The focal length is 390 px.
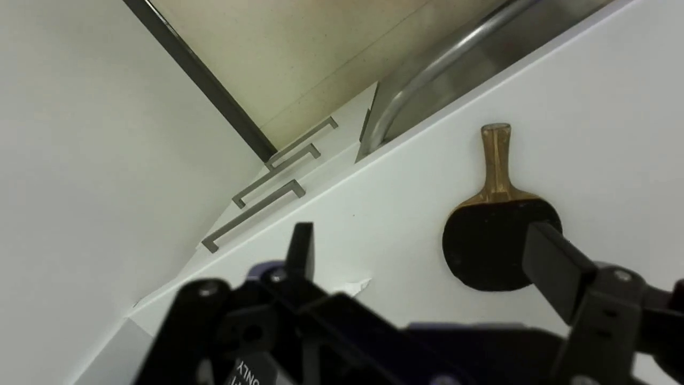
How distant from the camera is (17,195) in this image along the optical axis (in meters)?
0.634

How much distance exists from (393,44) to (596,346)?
127.0 cm

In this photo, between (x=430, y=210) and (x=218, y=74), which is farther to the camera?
(x=218, y=74)

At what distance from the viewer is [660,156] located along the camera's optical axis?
0.464 metres

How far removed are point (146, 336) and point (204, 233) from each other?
1.021ft

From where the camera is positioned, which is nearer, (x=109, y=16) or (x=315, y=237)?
(x=315, y=237)

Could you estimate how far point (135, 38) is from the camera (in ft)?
3.715

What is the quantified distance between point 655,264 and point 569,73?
1.002 feet

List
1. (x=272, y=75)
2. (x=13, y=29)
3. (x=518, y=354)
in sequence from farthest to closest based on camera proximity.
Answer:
(x=272, y=75), (x=13, y=29), (x=518, y=354)

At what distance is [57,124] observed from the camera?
30.08 inches

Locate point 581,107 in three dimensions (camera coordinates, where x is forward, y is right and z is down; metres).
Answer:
(0.448, 0.270, -0.099)

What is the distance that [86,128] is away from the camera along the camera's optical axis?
822 millimetres

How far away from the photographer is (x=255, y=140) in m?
1.416

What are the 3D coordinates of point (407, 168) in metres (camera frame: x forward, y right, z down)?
(0.504, 0.080, -0.034)

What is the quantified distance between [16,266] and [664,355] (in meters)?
0.756

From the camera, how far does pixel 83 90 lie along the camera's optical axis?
0.864 metres

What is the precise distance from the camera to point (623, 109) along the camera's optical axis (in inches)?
17.47

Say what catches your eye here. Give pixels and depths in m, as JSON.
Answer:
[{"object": "paddle", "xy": [494, 230], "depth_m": 0.529}]
